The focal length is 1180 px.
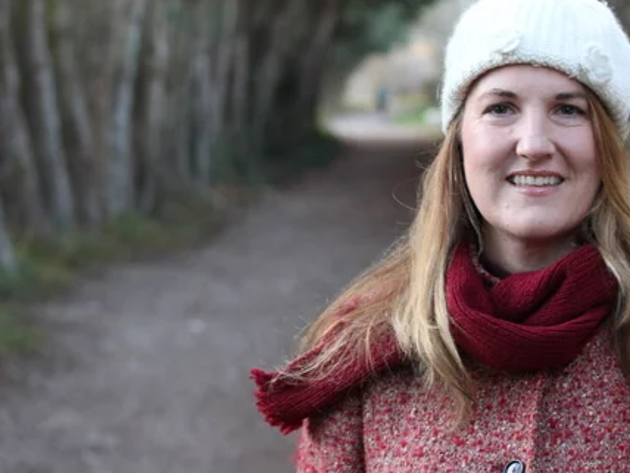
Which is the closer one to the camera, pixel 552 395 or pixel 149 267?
pixel 552 395

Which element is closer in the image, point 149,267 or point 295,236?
point 149,267

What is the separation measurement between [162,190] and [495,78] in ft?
49.2

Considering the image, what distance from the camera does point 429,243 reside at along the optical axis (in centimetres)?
212

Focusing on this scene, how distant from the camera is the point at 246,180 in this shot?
71.9ft

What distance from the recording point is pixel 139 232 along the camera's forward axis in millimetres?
14456

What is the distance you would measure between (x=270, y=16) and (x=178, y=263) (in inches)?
437

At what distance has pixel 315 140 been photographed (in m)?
30.2

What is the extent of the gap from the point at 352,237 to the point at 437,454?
46.7 ft

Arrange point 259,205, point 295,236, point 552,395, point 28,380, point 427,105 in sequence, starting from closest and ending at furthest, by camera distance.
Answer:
point 552,395 → point 28,380 → point 295,236 → point 259,205 → point 427,105

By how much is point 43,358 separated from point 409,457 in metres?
7.03

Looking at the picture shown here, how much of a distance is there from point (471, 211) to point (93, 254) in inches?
431

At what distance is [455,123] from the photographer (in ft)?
7.07

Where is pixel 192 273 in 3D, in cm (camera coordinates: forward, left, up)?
(1294, 134, -40)

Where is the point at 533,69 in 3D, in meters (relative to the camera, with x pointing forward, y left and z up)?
(2.00, -0.37, 0.28)

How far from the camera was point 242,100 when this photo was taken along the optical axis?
22.6 metres

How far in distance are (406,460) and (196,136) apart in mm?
17723

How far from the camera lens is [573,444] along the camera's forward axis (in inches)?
75.7

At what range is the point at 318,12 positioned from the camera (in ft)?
87.2

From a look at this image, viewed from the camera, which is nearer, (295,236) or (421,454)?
(421,454)

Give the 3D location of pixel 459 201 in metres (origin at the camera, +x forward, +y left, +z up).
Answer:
(2.15, -0.26, 0.06)

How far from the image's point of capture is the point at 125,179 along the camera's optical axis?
15342 millimetres

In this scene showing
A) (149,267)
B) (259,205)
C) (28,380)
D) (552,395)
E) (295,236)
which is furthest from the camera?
(259,205)
